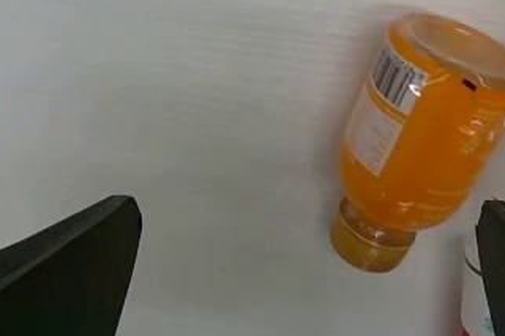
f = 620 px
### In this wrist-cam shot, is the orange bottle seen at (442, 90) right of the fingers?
yes

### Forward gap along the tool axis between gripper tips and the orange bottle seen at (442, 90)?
7.9cm

